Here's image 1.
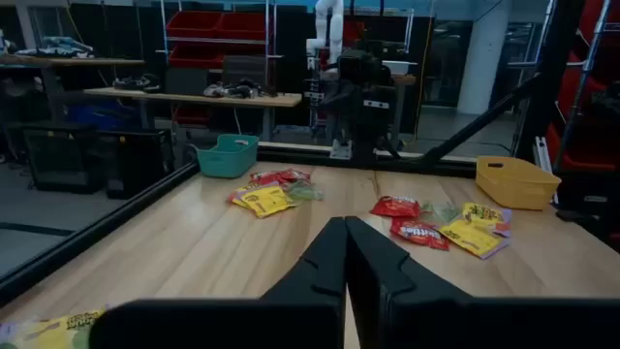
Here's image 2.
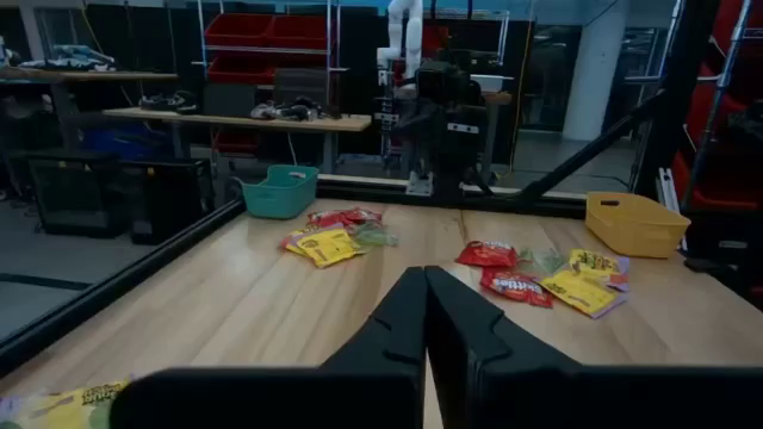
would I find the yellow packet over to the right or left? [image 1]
right
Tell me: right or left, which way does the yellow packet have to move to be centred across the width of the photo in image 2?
left
